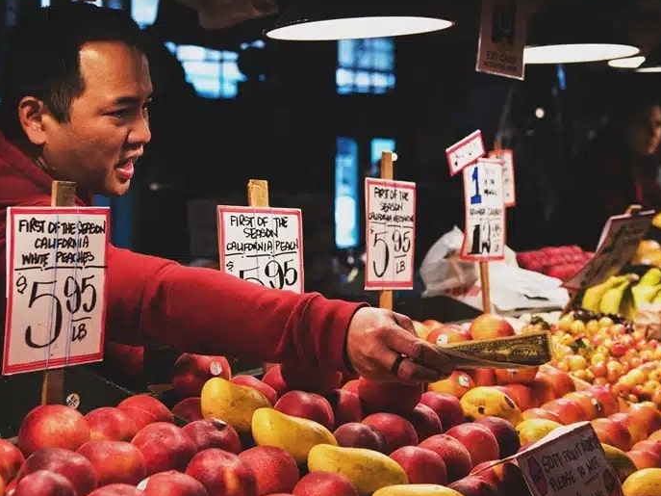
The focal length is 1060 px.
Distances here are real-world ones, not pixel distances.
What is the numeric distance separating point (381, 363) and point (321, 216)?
4316 mm

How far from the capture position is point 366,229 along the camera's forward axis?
3011 millimetres

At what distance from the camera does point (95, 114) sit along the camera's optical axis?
2640 millimetres

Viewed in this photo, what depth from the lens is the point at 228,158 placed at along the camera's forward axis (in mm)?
7229

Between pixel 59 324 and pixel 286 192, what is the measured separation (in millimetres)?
5624

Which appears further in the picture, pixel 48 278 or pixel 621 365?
pixel 621 365

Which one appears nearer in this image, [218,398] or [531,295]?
[218,398]

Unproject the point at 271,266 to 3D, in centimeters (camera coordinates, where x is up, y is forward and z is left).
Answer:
(-5, 271, 15)

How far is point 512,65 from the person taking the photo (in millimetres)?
3692

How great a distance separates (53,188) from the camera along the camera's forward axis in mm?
2118

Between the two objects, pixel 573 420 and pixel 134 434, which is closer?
pixel 134 434

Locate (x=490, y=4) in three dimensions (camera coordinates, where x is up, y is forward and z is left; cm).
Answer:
(81, 355, -53)

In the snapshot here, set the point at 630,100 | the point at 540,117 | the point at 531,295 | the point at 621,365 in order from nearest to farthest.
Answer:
the point at 621,365
the point at 531,295
the point at 630,100
the point at 540,117

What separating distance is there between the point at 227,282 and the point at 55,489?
0.83 m

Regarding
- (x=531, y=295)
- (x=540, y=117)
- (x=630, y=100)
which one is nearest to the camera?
(x=531, y=295)

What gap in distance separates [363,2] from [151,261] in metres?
0.93

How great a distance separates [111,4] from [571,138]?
3776 millimetres

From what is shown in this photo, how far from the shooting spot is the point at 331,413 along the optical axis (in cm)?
247

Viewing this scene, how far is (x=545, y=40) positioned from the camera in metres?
3.79

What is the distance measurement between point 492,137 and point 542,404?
6360mm

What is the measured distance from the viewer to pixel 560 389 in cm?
322

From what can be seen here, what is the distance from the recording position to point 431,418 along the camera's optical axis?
2.60 metres

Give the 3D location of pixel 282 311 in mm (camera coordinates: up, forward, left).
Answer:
(-140, 2334, 106)
